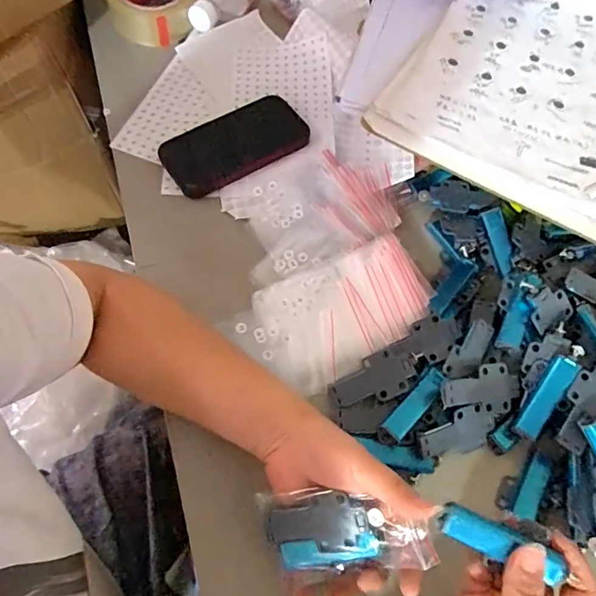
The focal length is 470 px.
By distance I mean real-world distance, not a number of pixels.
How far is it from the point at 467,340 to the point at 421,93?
0.757 ft

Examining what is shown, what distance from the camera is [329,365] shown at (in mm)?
436

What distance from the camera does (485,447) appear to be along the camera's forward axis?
41.9cm

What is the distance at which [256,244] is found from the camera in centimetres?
48.3

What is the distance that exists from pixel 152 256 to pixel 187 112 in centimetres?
19.3

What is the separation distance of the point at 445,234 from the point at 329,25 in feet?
0.976

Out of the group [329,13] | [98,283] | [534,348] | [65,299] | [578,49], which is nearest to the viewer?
[65,299]

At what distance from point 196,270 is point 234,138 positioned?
166 millimetres

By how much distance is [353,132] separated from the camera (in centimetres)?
55.1

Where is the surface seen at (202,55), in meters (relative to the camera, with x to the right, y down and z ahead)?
(-0.123, -0.312, 0.601)

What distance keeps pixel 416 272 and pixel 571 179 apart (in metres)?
0.154

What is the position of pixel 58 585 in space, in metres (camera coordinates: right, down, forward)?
(-0.155, 0.186, 0.302)

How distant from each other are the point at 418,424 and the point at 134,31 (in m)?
0.586

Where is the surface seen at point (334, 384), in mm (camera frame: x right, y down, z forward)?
(33, 80, 428)

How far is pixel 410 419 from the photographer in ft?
1.323

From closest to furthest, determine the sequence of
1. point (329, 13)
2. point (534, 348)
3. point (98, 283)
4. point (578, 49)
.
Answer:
1. point (98, 283)
2. point (534, 348)
3. point (578, 49)
4. point (329, 13)

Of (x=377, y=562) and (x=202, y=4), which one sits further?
(x=202, y=4)

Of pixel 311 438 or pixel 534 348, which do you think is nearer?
pixel 311 438

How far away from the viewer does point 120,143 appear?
0.531m

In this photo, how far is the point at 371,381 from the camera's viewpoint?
0.419m

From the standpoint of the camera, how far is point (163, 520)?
1.809 ft

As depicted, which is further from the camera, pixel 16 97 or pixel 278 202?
pixel 16 97

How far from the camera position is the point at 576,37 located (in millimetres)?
484
